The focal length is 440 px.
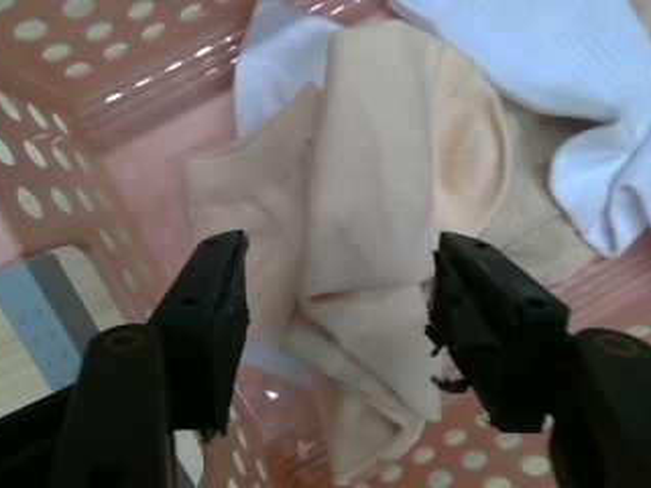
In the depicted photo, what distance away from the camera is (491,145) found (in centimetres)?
17.0

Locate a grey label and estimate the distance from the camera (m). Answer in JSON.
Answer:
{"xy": [39, 314], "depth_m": 0.099}

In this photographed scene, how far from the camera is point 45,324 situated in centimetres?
10.0

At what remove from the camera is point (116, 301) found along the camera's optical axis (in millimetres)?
134

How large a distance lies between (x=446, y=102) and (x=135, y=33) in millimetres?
112

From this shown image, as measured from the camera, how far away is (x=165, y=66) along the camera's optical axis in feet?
0.562

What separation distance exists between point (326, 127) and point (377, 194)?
0.025 m

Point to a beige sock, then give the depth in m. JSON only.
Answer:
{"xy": [371, 253], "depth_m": 0.130}

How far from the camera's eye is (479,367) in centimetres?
8.2

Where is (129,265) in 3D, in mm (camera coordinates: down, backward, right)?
(7, -151, -69)

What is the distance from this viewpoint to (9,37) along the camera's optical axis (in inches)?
4.63

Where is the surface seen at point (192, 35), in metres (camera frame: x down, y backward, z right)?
(-0.080, -0.167, -0.051)

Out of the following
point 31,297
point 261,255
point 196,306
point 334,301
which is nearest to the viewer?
point 196,306

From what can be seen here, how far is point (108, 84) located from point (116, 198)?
0.044 meters

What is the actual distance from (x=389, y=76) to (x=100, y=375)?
0.385 feet

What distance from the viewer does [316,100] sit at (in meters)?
0.148

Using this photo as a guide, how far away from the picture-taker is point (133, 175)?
176 millimetres

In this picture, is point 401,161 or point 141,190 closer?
point 401,161

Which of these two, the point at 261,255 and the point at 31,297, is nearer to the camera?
the point at 31,297
